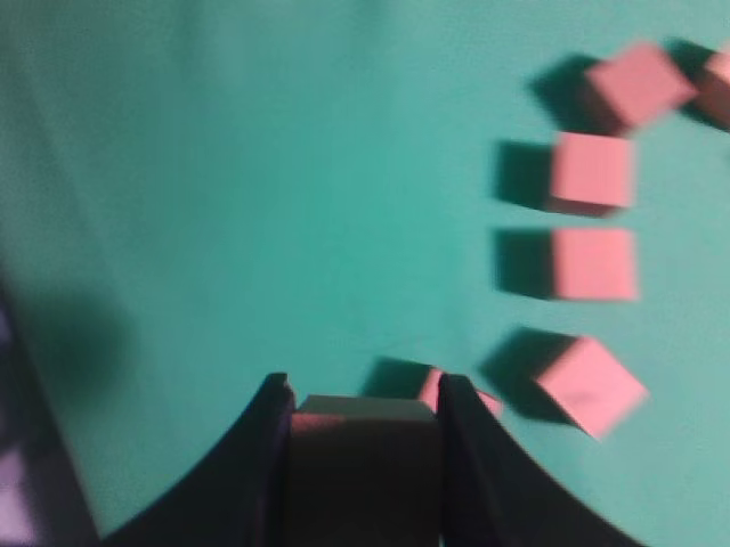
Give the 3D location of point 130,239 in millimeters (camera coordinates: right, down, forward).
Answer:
(-128, -7, 304)

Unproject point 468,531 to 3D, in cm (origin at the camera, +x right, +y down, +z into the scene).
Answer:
(1.6, 4.6, 9.2)

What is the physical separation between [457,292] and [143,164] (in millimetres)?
185

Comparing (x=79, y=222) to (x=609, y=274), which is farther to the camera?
(x=79, y=222)

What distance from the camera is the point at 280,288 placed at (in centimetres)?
29.0

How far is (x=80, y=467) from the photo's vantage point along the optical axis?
0.939 ft

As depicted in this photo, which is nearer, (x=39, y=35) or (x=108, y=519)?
(x=108, y=519)

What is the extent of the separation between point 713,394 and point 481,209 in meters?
0.139

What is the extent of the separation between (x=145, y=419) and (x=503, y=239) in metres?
0.203

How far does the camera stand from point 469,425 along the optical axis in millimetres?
95

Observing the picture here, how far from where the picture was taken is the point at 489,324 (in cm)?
27.6

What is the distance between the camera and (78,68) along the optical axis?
0.327m

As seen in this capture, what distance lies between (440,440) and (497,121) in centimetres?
22.0

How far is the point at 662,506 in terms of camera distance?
10.23 inches

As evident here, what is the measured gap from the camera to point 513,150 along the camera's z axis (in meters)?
0.288

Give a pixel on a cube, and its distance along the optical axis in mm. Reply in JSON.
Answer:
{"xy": [363, 457], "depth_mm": 105}

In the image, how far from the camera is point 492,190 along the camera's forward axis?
11.26 inches
